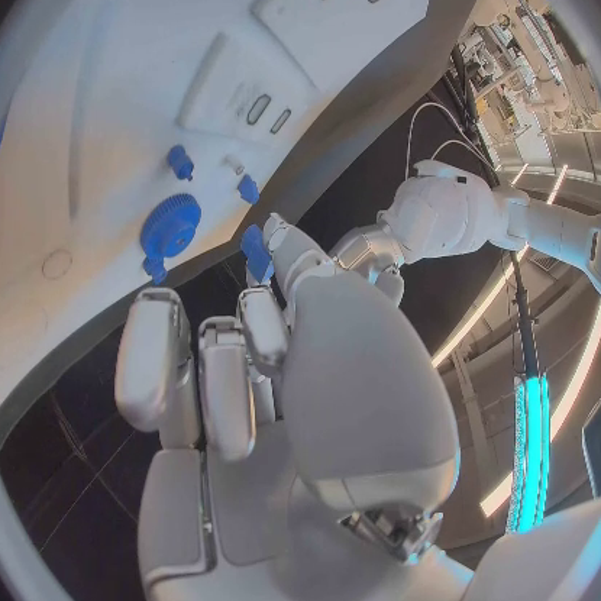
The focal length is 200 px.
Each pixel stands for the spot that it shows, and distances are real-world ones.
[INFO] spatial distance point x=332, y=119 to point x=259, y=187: 5 in
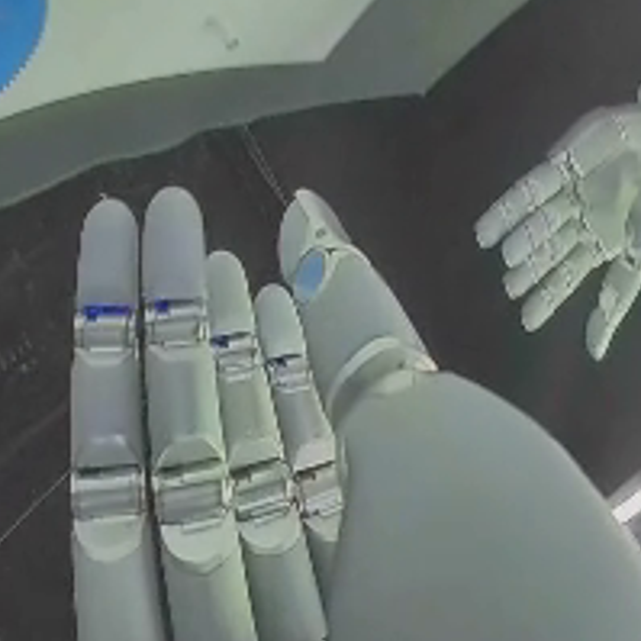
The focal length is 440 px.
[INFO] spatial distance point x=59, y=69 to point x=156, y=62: 2 in
